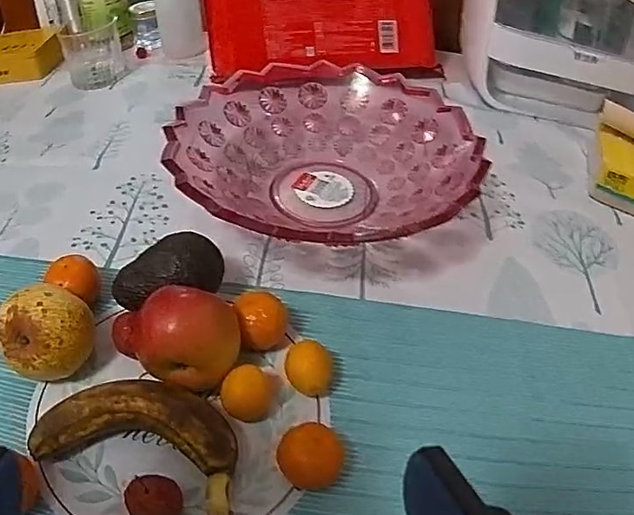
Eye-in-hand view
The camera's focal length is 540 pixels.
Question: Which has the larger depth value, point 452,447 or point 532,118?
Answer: Point 532,118.

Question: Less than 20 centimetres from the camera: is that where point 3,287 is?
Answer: No.

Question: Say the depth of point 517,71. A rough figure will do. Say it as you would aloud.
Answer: Fifty-eight centimetres.

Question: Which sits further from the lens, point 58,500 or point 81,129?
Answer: Point 81,129.

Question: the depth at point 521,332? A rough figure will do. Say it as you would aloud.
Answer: Thirty-nine centimetres.

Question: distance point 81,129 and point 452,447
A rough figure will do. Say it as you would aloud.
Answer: Fifty-one centimetres.

